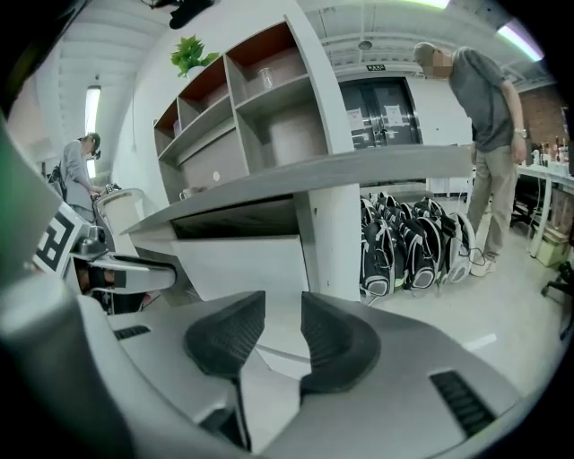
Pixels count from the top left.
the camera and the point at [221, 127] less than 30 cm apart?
No
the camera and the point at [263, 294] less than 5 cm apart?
No
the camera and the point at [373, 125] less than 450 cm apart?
Yes
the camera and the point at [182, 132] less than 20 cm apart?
No
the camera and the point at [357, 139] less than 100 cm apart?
No
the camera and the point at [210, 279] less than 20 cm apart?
Yes
